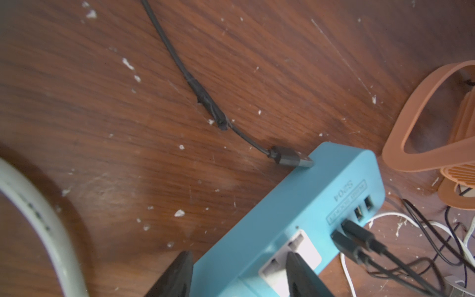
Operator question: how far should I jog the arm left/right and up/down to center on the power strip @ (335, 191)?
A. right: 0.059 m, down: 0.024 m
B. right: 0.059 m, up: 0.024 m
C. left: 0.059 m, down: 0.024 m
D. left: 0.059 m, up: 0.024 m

B. right: 0.059 m, up: 0.024 m

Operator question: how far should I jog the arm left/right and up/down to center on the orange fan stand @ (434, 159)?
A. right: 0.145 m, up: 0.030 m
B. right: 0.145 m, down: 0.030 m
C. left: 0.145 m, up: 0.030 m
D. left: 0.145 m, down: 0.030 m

A. right: 0.145 m, up: 0.030 m

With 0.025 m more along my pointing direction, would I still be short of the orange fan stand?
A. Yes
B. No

A. Yes

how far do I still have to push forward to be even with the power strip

0.018 m

